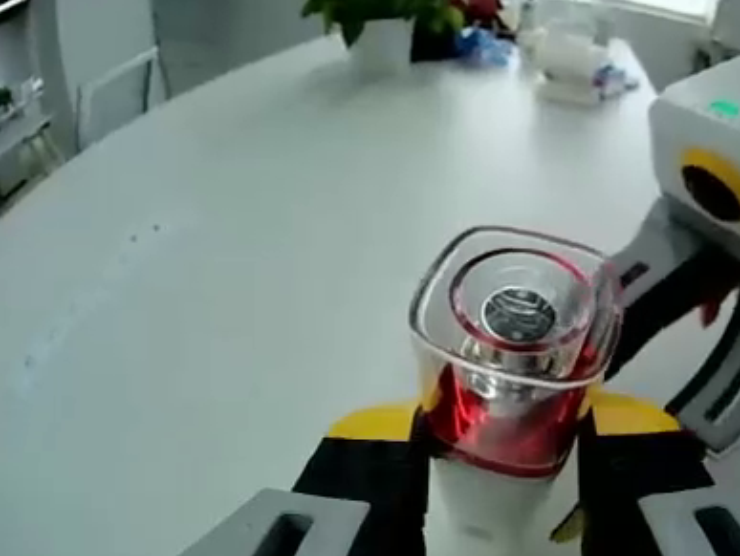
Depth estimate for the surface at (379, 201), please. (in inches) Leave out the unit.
16.2
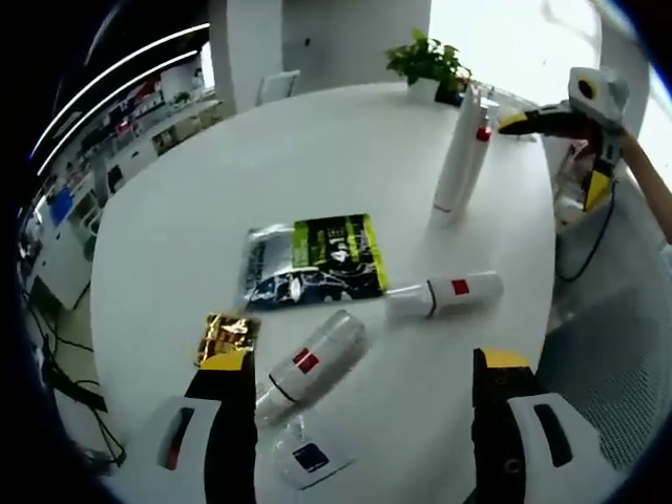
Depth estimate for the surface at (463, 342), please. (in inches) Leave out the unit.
7.1
